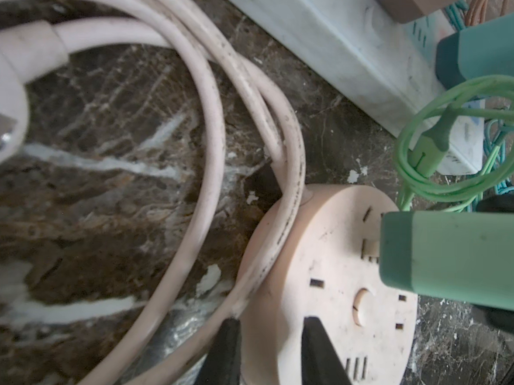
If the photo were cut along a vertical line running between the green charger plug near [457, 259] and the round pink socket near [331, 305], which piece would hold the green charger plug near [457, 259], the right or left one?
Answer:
Right
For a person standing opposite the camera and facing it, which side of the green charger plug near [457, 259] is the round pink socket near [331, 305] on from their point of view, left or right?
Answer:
Right
